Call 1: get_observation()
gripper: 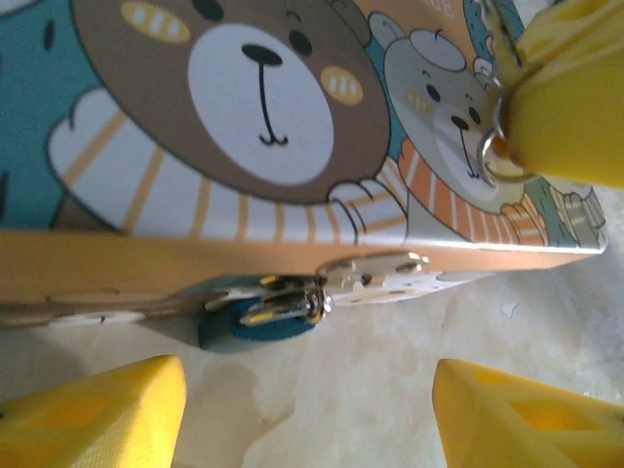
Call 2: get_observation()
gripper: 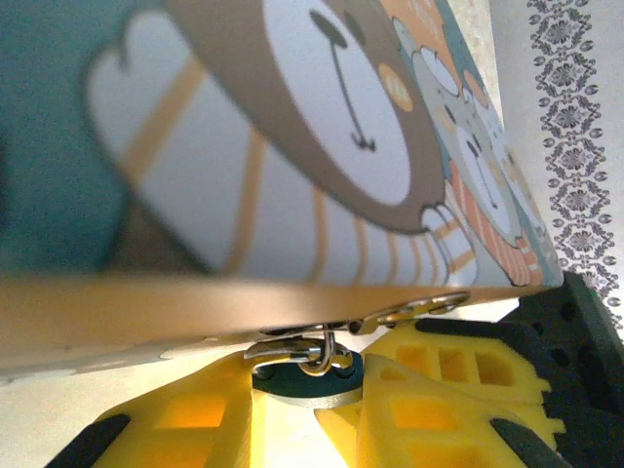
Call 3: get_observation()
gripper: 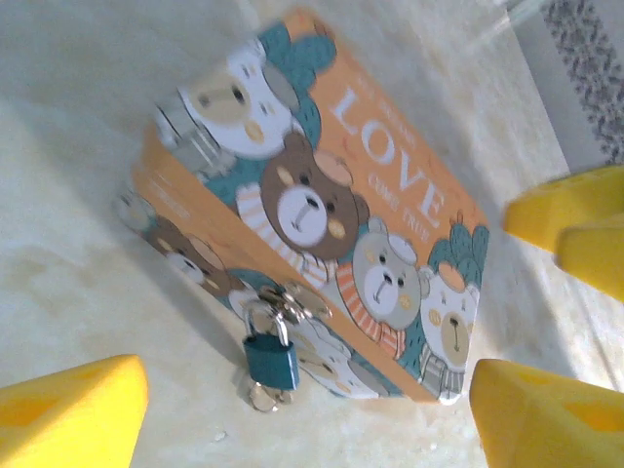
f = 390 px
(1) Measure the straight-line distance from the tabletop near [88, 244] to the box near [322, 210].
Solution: ~10.4 centimeters
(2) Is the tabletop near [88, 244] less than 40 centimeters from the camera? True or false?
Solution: True
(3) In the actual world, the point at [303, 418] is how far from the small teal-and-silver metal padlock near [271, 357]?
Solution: ~5.3 centimeters
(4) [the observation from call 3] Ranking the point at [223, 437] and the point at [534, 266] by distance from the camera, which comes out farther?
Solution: The point at [534, 266]
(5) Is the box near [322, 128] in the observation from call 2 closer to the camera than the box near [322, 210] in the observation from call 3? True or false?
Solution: True
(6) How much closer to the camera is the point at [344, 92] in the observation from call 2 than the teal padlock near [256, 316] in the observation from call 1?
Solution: 2.5 centimeters
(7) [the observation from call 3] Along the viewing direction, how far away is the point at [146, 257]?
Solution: ~18.1 centimeters
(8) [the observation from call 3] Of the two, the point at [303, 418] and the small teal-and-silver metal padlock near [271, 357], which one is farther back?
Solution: The point at [303, 418]
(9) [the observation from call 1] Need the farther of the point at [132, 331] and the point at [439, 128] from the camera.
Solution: The point at [132, 331]
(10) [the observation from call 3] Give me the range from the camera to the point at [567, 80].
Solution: ~69.2 centimeters
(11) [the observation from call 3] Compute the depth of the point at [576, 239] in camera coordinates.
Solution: ~13.0 centimeters
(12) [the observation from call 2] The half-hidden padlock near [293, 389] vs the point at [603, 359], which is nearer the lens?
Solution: The half-hidden padlock near [293, 389]
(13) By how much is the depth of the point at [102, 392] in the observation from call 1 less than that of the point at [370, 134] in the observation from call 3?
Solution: 12.2 centimeters
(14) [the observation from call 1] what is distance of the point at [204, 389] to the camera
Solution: ~10.5 centimeters
